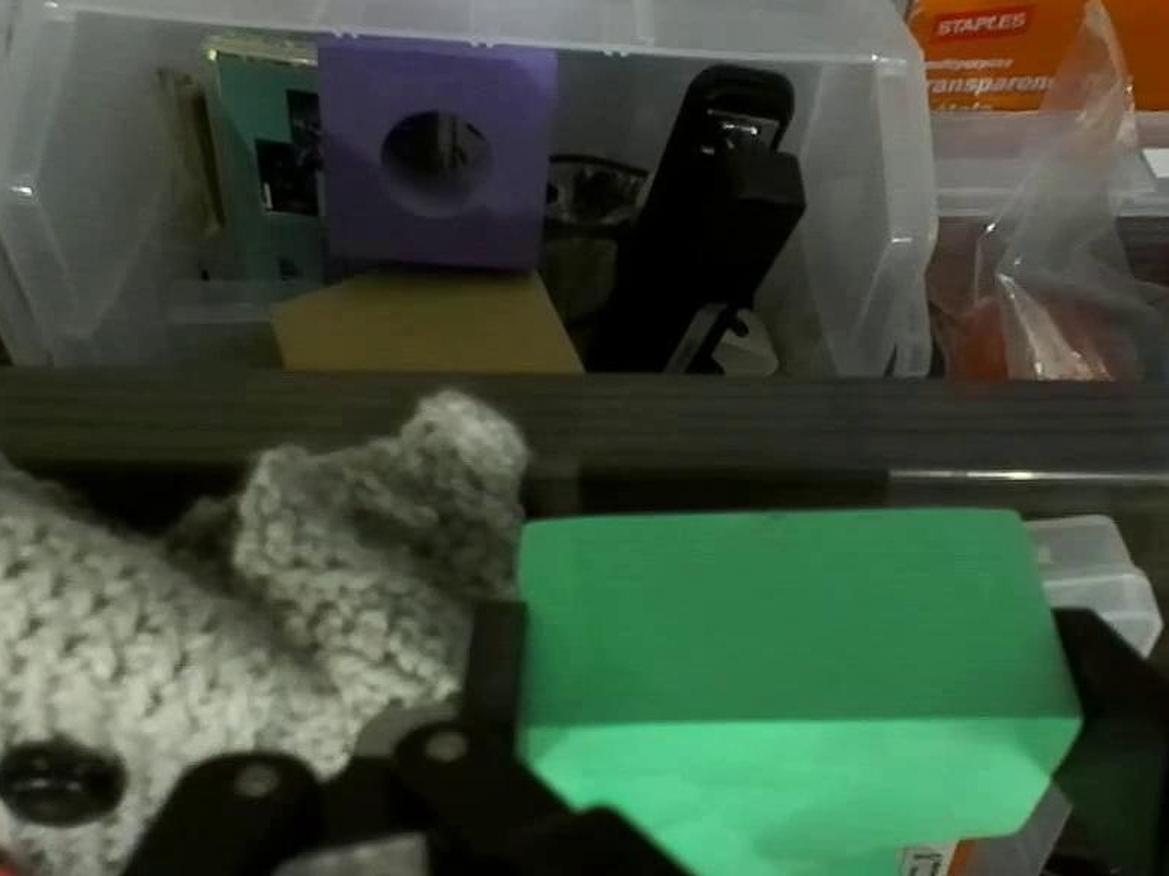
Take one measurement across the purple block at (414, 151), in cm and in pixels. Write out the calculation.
Physical size ≈ 7.4 cm
Edges: (322, 146), (547, 160)
Size in pixels = √((547 - 322)² + (160 - 146)²) = 225 px
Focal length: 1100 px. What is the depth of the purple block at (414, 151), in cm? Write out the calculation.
Depth = focal length · physical size / size in pixels = 1100 · 7.4 / 225 = 36.2 cm
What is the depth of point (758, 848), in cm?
15.7
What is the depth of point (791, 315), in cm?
42.5
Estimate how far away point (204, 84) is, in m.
0.393
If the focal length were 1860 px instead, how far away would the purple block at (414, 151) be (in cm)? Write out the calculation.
Depth = focal length · physical size / size in pixels = 1860 · 7.4 / 225 = 61.2 cm
